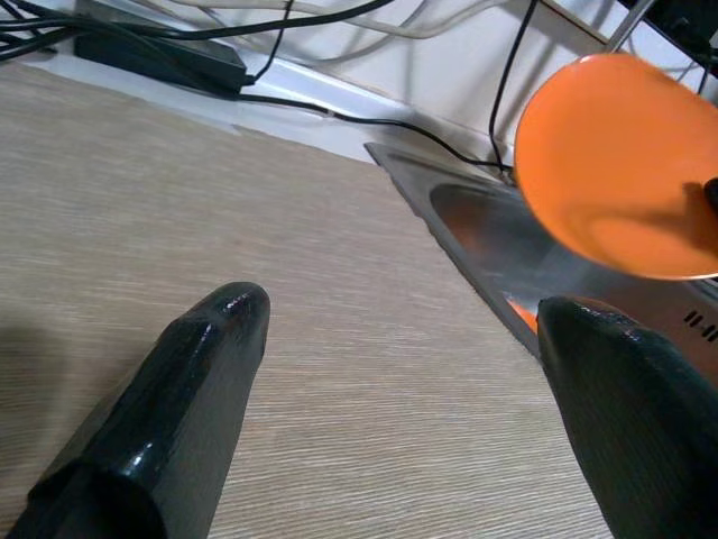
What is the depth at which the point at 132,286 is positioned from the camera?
179 millimetres

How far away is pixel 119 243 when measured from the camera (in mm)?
196

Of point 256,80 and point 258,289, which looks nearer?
point 258,289

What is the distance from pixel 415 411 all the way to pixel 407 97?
45.5 centimetres

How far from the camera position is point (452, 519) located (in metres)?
0.16

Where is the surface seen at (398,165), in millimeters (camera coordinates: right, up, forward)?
(41, 111, 469)

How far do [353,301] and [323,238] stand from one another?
56 mm

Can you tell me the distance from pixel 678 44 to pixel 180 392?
79.1cm

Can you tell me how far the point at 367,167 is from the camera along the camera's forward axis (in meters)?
0.42

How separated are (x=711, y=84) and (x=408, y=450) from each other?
0.79m

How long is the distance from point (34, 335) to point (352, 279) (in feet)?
0.49

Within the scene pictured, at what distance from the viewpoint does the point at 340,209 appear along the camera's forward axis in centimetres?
32.8

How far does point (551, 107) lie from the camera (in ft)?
1.28

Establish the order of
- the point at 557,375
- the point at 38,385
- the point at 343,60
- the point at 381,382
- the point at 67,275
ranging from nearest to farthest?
the point at 557,375
the point at 38,385
the point at 67,275
the point at 381,382
the point at 343,60

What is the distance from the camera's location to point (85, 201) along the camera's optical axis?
0.691ft

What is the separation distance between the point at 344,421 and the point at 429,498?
0.134 ft

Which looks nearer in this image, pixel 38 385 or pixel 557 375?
pixel 557 375

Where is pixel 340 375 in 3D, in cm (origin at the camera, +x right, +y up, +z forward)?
(-0.8, -4.4, 19.4)

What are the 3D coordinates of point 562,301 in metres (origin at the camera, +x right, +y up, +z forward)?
(0.042, -0.006, 0.093)

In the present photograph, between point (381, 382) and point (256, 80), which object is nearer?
point (381, 382)

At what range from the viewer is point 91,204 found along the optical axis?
210mm

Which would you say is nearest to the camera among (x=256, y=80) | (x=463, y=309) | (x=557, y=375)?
(x=557, y=375)

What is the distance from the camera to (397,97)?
1.808 feet
